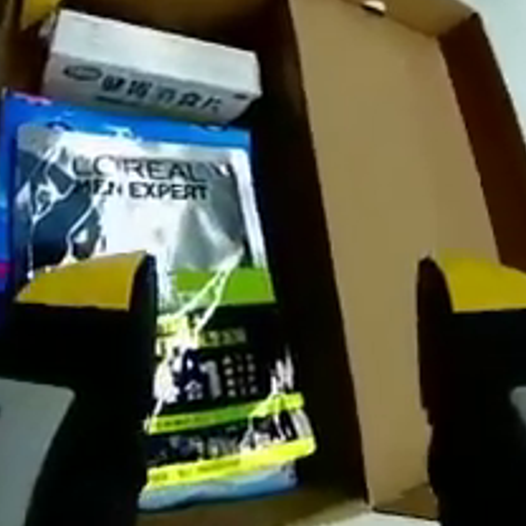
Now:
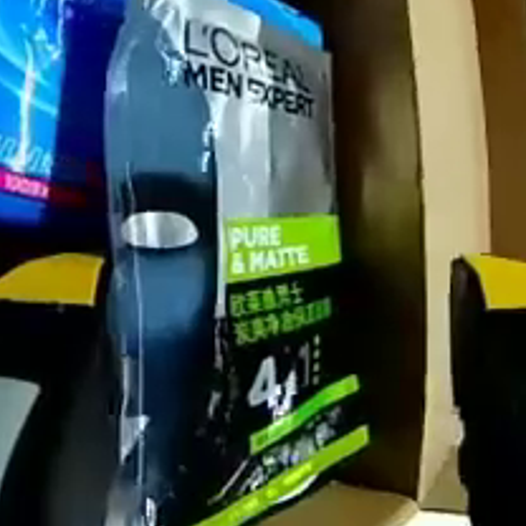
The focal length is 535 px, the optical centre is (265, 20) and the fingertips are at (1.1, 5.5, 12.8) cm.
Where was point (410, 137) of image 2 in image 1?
[316, 199]
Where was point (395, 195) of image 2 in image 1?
[315, 245]
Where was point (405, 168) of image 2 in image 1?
[316, 222]
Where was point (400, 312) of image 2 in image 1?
[327, 336]
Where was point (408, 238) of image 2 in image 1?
[326, 277]
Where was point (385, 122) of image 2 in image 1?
[299, 192]
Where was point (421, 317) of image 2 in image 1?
[341, 341]
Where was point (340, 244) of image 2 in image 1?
[273, 290]
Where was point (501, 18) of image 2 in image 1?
[475, 80]
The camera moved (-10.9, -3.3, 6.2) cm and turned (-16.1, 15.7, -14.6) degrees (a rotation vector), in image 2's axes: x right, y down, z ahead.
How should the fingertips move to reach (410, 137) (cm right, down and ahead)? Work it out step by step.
Same point in image 1: (316, 199)
Lens distortion: small
With the camera's turn undone = (316, 199) rotated by (16.1, -15.7, 14.6) degrees = (143, 33)
Disparity in x = 143 - 410 = -267 px
Pixels from centre = 143 - 265 = -122 px
Depth = (focal length * move right - pixels from centre * move ahead) / disparity = (535 * (-10.9) - (-122) * 6.2) / (-267) = (-5831.5 - (-756.4)) / (-267) = -5075.1 / (-267) = 19.0 cm
Right of the camera ~ 5.4 cm
Down from the camera ~ 4.4 cm
Offset = (right, down, depth) - fingertips = (5.4, 4.4, 19.0) - (1.1, 5.5, 12.8) = (4.3, -1.1, 6.2) cm
Is that point where the fingertips would close? no
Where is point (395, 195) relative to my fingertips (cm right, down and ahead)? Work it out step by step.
Same point in image 1: (315, 245)
Lens distortion: large, but it has little effect on this depth
With the camera's turn undone = (315, 245) rotated by (16.1, -15.7, 14.6) degrees = (132, 73)
Disparity in x = 132 - 395 = -263 px
Pixels from centre = 132 - 265 = -133 px
Depth = (focal length * move right - pixels from centre * move ahead) / disparity = (535 * (-10.9) - (-133) * 6.2) / (-263) = (-5831.5 - (-824.6)) / (-263) = -5006.9 / (-263) = 19.0 cm
Right of the camera ~ 4.9 cm
Down from the camera ~ 6.6 cm
Offset = (right, down, depth) - fingertips = (4.9, 6.6, 19.0) - (1.1, 5.5, 12.8) = (3.8, 1.1, 6.2) cm
Is that point where the fingertips would close? no
